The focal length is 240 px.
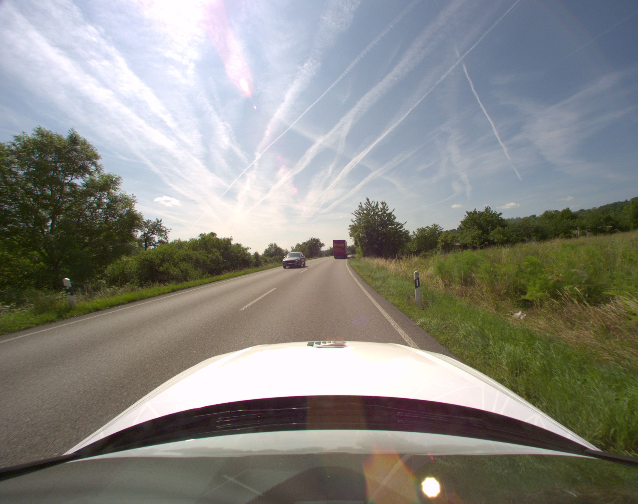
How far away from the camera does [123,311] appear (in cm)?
680

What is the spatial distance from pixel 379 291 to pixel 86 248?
20.5m

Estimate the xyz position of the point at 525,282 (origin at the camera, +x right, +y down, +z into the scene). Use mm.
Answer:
(5434, 852, 6429)

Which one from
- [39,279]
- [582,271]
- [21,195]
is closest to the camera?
[582,271]

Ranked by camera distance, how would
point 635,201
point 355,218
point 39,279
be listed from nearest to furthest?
point 39,279 → point 355,218 → point 635,201

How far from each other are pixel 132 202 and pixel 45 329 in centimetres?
1615

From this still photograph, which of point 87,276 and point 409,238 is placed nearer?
point 87,276

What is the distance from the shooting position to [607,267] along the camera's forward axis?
563 centimetres

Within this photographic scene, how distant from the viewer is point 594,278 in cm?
592

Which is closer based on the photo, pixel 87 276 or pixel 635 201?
pixel 87 276

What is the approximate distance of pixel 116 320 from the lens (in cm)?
577

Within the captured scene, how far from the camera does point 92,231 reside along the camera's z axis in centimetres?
1481

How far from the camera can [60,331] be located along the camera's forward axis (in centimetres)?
499

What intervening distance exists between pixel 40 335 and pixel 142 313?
1.79 metres

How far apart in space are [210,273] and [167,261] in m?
4.59

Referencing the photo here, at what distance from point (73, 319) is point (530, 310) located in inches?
452

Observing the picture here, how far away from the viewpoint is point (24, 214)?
12944 mm

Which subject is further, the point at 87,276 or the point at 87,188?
the point at 87,188

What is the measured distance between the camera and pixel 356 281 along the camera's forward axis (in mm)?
12148

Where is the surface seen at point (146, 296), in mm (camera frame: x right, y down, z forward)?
(-6614, 1679, 8908)

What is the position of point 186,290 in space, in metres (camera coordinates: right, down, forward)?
(-6.11, 1.75, 10.62)

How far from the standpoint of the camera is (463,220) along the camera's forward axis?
56678mm

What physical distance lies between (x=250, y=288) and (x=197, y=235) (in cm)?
2484
